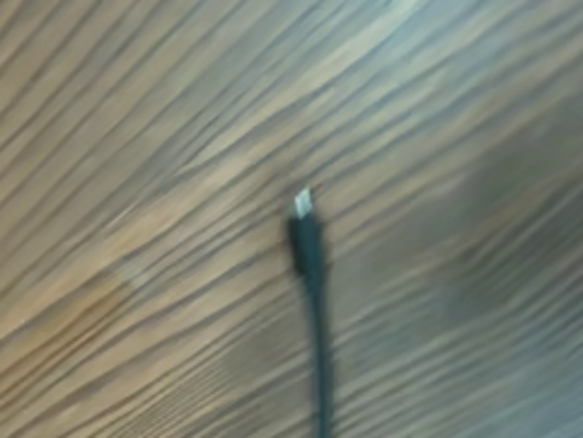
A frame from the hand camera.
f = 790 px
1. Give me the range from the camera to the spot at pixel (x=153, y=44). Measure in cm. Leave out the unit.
25.2
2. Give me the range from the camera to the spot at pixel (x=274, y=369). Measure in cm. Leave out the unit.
26.0
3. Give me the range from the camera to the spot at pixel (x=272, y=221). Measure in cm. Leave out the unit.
25.2
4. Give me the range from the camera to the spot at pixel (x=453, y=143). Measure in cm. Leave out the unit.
23.8
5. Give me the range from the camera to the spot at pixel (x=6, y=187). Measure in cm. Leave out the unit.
27.1
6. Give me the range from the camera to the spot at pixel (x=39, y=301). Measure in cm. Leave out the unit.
27.5
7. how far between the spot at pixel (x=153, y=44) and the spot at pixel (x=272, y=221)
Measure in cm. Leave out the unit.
6.9
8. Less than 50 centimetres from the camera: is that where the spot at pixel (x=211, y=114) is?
Yes.
